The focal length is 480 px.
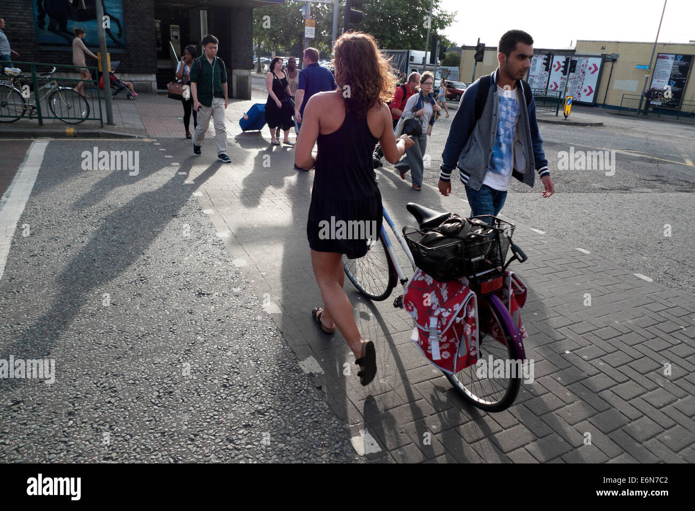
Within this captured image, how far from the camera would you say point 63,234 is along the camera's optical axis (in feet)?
16.9

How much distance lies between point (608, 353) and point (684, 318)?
1.21m

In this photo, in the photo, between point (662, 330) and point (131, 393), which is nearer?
point (131, 393)

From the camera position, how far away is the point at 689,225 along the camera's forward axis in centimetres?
722

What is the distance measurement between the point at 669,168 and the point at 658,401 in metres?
11.6

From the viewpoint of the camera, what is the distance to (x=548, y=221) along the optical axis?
698 centimetres

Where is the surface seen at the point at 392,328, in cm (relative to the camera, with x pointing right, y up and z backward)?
(35, -58, -375)

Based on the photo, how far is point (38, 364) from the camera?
9.87 feet

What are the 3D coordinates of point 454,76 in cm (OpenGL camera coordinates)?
(1027, 1729, -4575)

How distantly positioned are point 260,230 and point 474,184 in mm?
2786

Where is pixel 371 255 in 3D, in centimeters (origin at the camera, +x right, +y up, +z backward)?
(21, 0, -411)

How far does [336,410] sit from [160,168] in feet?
22.3

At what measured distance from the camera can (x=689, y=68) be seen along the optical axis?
108 feet

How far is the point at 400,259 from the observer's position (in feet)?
15.7

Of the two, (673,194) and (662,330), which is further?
(673,194)

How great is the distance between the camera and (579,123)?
23.3 m

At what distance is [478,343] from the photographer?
8.73 ft

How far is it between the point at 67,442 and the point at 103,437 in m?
0.17

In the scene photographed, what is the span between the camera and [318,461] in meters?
2.41

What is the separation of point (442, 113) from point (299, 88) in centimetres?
1741

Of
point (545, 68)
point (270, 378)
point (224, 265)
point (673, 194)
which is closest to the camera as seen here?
point (270, 378)

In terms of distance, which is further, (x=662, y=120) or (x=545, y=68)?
(x=545, y=68)

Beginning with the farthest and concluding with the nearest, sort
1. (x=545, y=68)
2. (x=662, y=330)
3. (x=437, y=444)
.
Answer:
(x=545, y=68) > (x=662, y=330) > (x=437, y=444)
